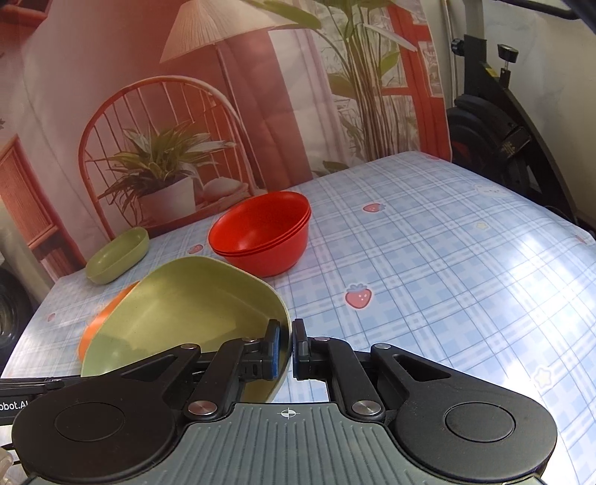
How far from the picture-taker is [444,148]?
599 mm

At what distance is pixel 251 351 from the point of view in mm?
99

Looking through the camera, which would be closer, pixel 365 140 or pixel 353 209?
pixel 353 209

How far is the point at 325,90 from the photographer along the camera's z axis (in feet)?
1.694

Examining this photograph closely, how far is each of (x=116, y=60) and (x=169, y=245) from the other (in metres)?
0.429

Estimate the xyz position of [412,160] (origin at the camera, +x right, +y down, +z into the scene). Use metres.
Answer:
(0.239, -0.187, 0.460)

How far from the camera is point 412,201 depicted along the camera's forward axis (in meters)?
0.346

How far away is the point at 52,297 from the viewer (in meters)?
0.482

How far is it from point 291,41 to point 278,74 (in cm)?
8.2

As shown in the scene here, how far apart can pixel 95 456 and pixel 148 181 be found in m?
0.637

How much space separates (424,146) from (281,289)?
1.840 ft

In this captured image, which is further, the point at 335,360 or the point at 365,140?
the point at 365,140

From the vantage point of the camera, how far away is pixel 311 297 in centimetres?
26.8

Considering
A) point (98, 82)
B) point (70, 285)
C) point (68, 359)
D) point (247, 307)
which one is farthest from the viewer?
point (70, 285)

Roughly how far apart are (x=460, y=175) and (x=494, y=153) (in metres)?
0.330

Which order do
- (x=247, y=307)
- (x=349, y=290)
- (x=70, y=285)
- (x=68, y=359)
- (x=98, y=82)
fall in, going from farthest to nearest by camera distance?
(x=70, y=285) > (x=98, y=82) > (x=68, y=359) > (x=349, y=290) > (x=247, y=307)

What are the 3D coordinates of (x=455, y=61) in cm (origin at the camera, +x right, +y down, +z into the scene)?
(47.5, -55.2, 51.6)

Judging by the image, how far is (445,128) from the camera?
1.876 ft

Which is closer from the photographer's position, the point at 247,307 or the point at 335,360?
the point at 335,360

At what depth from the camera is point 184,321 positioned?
0.592ft

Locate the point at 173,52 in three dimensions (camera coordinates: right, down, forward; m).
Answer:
(-0.225, -0.420, 0.415)

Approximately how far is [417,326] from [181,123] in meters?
0.562

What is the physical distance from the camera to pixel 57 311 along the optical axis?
41.9cm
